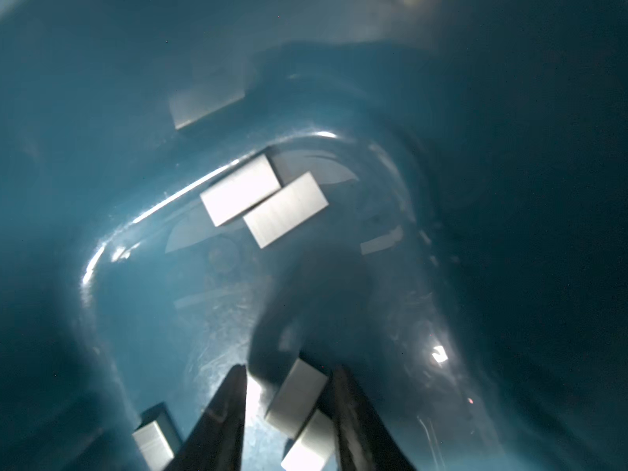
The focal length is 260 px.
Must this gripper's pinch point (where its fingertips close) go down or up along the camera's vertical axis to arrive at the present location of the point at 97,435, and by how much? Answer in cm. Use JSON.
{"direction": "down", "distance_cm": 2.4}

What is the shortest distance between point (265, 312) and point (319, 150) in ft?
0.186

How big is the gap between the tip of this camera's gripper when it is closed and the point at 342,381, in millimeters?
22

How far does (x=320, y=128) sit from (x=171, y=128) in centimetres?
4.4

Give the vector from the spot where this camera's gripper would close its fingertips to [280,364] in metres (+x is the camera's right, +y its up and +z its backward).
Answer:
(-0.003, 0.004, -0.003)

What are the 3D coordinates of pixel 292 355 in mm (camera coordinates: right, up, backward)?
(-9, -41, -98)

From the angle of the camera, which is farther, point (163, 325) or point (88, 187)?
point (163, 325)

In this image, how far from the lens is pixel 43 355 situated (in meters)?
0.087

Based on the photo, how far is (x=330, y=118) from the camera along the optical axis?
3.26 inches

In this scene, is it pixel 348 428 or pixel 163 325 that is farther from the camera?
pixel 163 325

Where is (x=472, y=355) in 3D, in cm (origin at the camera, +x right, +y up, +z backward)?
(5.1, -3.6, -9.2)

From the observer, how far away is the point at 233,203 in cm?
8.9

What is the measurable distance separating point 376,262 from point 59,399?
122 mm

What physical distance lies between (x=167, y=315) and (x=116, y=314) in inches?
0.85

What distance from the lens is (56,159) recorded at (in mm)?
57

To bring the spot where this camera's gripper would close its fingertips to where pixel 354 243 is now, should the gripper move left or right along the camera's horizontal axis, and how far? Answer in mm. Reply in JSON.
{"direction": "right", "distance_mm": 23}

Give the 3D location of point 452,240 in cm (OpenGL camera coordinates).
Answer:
(4.0, -0.1, -8.2)

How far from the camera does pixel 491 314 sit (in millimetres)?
80

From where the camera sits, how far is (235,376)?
8.5 cm

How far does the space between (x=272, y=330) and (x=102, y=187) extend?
0.234 ft

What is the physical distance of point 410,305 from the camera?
9.2 cm

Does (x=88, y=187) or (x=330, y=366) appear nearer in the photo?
(x=88, y=187)

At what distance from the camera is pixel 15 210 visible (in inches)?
2.50

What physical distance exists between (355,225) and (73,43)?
0.255ft

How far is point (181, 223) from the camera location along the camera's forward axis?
9.4 cm
